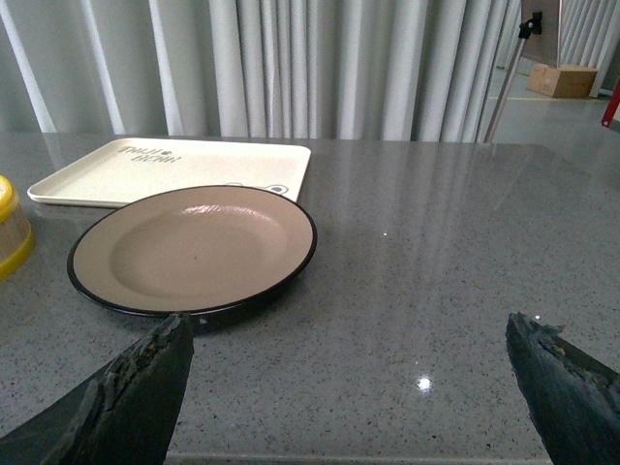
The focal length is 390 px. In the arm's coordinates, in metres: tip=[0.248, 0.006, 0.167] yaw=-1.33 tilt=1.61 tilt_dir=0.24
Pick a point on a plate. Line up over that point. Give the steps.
Plate: at (199, 251)
Spot straight below the gripper: below the picture
Offset right in the picture ≈ -0.127 m
Offset up in the picture ≈ 0.268 m
Picture right, in the arm's axes = (cos(yaw), sin(yaw)) = (cos(-1.33), sin(-1.33)) = (0.238, -0.971)
Picture up, in the arm's axes = (-sin(yaw), cos(yaw)) = (0.971, 0.238)
Move = offset right * picture right + offset up * picture up = -0.127 * (0.238, -0.971) + 0.268 * (0.971, 0.238) = (0.230, 0.187) m
New position = tip + move = (0.248, 0.006) + (0.230, 0.187) = (0.478, 0.193) m
Distance to move = sqrt(0.230^2 + 0.187^2) = 0.296 m
Lined up already (within 0.02 m)? 0.296 >= 0.02, so no
